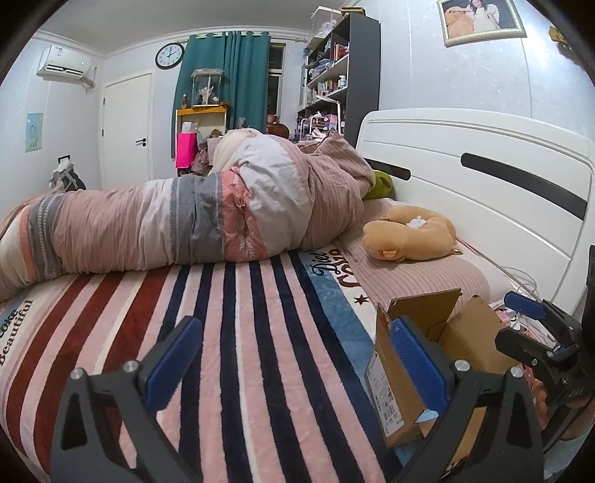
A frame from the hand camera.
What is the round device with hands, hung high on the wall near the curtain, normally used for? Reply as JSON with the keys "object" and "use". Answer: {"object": "wall clock", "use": "telling the time"}
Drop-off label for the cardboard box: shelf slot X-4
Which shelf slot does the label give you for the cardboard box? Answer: Shelf slot X-4
Depth of the white headboard near (483, 186) from the viewer? Answer: The distance between the lens and the white headboard near (483, 186) is 0.56 metres.
distance from camera to the spot at (109, 182)? Answer: The spot at (109, 182) lies at roughly 2.32 metres from the camera.
Depth estimate for the rolled duvet near (193, 219), please. Answer: Measured from the camera, the rolled duvet near (193, 219) is 0.56 metres away.
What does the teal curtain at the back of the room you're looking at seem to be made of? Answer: It seems to be made of woven fabric.
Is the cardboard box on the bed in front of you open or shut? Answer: Open
